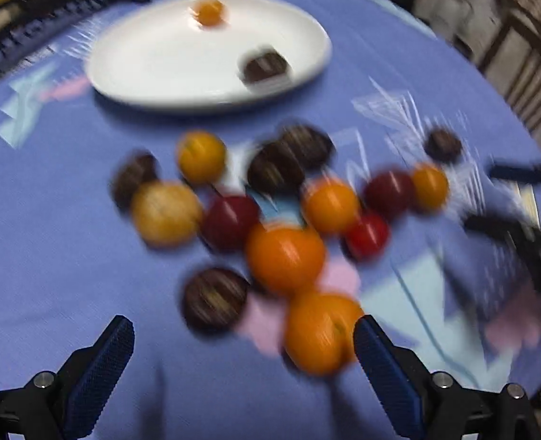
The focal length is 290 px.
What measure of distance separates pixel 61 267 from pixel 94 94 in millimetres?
193

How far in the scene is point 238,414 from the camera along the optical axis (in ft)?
0.45

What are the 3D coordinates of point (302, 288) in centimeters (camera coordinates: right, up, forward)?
(1.7, -3.5, 14.7)

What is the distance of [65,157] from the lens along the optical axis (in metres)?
0.21

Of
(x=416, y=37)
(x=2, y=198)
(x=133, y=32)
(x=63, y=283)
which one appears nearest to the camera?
(x=63, y=283)

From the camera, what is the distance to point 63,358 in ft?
0.45

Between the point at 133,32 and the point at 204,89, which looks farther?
the point at 133,32

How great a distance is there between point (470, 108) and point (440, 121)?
82 mm

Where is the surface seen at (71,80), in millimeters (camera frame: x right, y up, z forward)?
(-234, 176, 265)

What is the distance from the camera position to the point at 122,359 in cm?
9.1

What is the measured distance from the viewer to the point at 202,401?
0.14 m

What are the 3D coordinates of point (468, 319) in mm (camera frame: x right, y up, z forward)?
(146, -67, 168)

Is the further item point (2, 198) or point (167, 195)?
point (2, 198)

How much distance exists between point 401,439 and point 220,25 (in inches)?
17.48

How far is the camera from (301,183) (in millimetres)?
189

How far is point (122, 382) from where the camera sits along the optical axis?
0.14m

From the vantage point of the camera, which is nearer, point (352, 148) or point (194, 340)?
point (194, 340)

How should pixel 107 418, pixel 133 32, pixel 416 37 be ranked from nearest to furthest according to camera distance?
pixel 107 418 → pixel 133 32 → pixel 416 37

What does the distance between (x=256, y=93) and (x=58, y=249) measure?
18.8cm

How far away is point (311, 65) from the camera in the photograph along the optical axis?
0.771ft

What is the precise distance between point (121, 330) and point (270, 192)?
0.13 m

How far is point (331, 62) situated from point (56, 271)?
1.092 ft

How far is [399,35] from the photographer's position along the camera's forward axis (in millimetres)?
344
